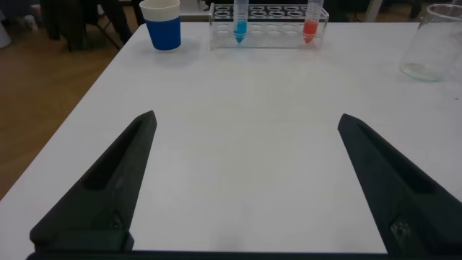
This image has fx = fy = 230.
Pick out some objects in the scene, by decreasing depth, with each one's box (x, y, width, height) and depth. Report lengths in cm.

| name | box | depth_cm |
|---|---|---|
| clear plastic tube rack | [209, 4, 120, 46] | 52.6 |
| tube with red liquid | [303, 0, 21, 43] | 46.4 |
| tube with blue liquid | [233, 0, 16, 43] | 45.5 |
| blue and white cup | [139, 0, 42, 51] | 43.1 |
| clear glass beaker | [399, 4, 63, 78] | 36.4 |

